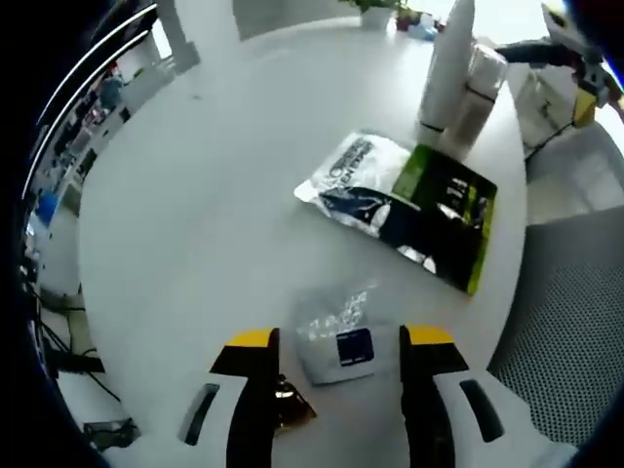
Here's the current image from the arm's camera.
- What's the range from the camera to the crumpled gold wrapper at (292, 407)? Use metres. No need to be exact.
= 0.10
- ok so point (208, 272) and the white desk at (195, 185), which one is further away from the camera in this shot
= white desk at (195, 185)
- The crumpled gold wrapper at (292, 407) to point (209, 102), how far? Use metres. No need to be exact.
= 0.44
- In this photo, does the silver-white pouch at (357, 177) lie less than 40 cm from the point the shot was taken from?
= Yep
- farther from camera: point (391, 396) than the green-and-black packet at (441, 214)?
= Nope
